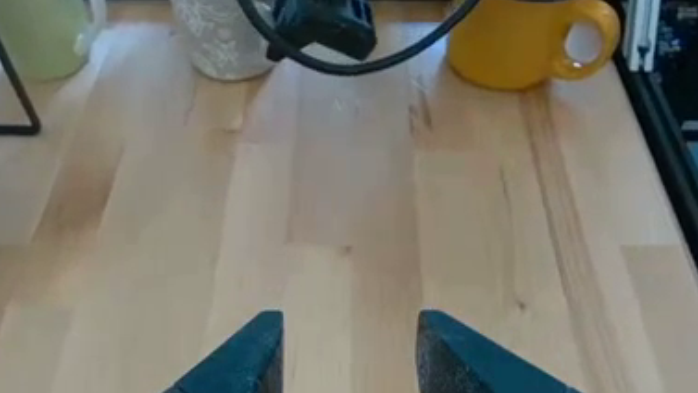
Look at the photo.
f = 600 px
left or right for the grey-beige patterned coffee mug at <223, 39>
left
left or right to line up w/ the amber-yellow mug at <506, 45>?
right
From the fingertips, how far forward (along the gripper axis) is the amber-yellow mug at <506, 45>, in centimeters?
41.7
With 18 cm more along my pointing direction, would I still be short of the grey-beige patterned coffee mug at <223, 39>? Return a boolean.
True
